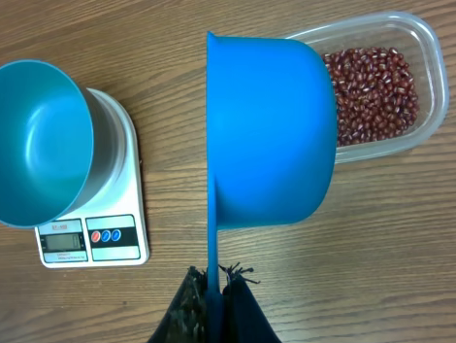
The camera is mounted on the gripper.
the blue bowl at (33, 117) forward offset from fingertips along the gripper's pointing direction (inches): 11.7
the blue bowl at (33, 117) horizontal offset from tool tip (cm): left by 23.1
